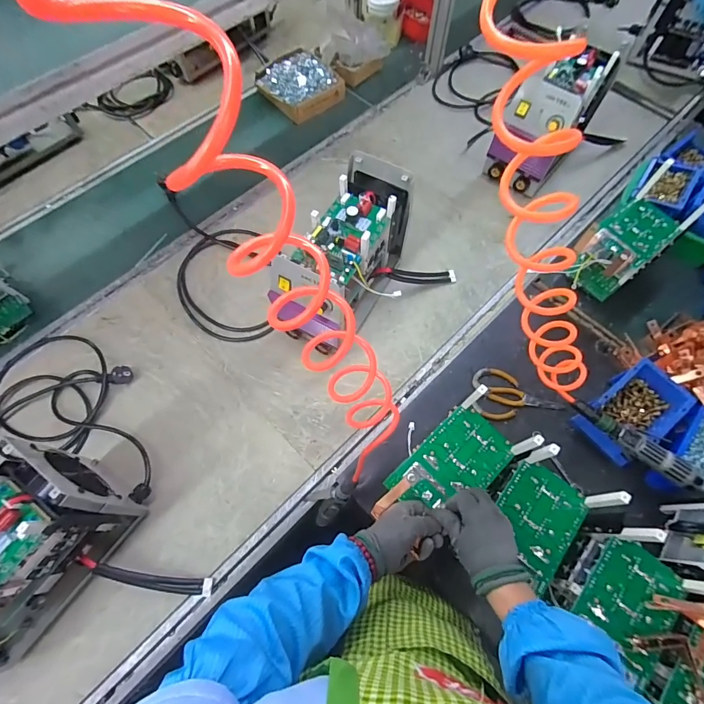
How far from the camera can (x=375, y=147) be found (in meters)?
1.06

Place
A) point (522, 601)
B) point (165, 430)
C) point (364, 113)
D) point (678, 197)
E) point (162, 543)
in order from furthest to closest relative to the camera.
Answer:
point (364, 113) > point (678, 197) > point (165, 430) > point (162, 543) > point (522, 601)

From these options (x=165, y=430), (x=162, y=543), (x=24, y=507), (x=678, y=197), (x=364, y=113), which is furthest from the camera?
(x=364, y=113)

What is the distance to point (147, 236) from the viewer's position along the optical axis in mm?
920

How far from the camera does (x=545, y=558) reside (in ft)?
1.78

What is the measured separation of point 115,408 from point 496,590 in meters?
0.74

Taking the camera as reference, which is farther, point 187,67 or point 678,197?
point 187,67

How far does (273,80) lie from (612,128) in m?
0.96

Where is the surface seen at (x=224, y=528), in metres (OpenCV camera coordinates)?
(-0.231, 0.319, 0.687)

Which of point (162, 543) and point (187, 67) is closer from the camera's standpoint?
point (162, 543)

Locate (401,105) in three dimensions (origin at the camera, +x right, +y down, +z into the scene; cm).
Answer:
(14.2, -70.4, 112.8)

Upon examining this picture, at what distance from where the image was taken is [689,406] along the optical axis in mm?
686

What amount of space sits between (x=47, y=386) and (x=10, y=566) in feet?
1.27

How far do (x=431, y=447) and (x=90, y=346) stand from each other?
2.367 ft

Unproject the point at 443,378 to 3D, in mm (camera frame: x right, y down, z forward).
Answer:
(189, 57, 798)

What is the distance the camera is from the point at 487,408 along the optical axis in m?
0.77

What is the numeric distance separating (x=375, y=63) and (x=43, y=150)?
936 millimetres

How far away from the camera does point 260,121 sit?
1.12m

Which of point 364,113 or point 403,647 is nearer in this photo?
point 403,647

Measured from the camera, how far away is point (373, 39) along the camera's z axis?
108.5 cm

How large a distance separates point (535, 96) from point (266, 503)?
100.0 cm

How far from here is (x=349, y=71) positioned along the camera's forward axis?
1.12 metres

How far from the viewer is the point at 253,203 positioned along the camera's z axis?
38.56 inches
